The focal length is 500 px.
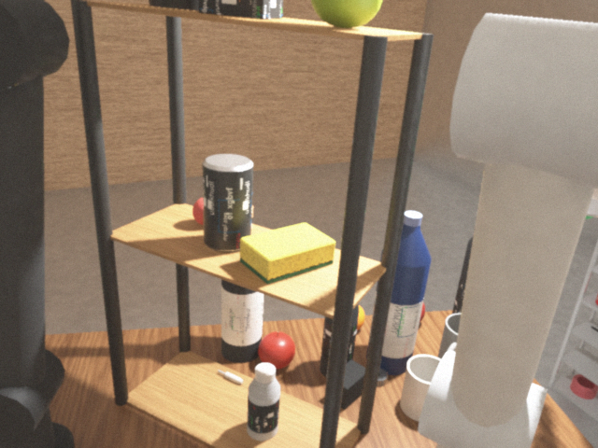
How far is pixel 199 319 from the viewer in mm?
2556

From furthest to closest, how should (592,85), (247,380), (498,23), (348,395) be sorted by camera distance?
(247,380)
(348,395)
(498,23)
(592,85)

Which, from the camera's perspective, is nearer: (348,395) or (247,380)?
(348,395)

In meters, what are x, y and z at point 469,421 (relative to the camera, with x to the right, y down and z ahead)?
(0.188, 0.218, 0.544)

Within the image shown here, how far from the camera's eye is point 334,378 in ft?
1.92

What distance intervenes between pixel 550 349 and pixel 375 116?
246.8cm

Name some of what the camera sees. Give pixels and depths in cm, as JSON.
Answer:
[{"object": "sponge", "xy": [286, 252], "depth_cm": 62.7}, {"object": "bottle", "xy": [263, 403], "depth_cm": 74.6}, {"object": "can", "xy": [227, 201], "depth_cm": 65.7}]

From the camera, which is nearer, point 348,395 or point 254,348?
point 348,395

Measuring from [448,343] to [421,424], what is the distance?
1.117ft

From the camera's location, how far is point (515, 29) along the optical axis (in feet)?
1.08

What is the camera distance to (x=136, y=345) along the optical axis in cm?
97.6

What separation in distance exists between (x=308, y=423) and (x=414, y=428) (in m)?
0.17

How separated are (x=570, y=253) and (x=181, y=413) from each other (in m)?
0.65

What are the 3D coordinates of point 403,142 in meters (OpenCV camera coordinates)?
(0.128, -0.100, 0.608)

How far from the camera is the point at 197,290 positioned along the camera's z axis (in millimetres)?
2800

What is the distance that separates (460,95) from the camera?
1.106 feet

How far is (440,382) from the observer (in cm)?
57.0

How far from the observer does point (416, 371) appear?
875mm
